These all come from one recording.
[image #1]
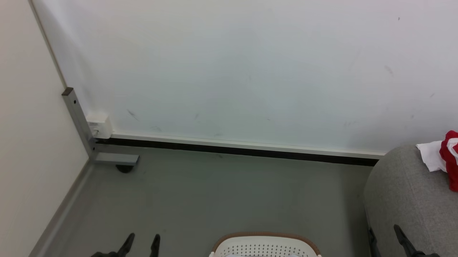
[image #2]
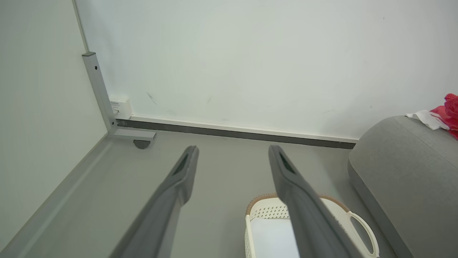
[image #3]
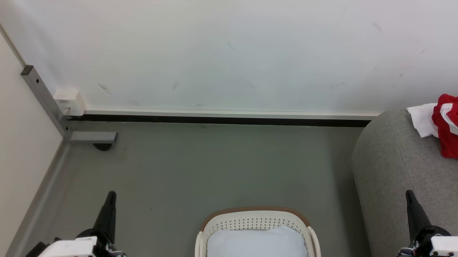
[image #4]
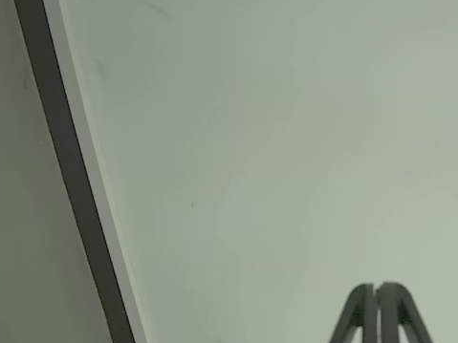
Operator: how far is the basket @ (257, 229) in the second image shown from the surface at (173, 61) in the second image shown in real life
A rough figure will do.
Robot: 0.67 m
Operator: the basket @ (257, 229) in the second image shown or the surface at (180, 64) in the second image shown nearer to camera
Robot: the basket @ (257, 229) in the second image shown
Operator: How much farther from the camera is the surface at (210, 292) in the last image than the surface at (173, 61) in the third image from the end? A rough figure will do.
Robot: 0.13 m
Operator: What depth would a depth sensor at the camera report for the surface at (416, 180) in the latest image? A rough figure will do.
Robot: 0.67 m
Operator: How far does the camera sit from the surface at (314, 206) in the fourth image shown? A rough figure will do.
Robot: 0.73 m
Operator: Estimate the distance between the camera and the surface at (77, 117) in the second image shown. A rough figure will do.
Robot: 0.54 m
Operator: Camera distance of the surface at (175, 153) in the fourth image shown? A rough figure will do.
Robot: 0.77 m
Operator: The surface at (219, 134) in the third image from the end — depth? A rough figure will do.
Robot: 0.90 m
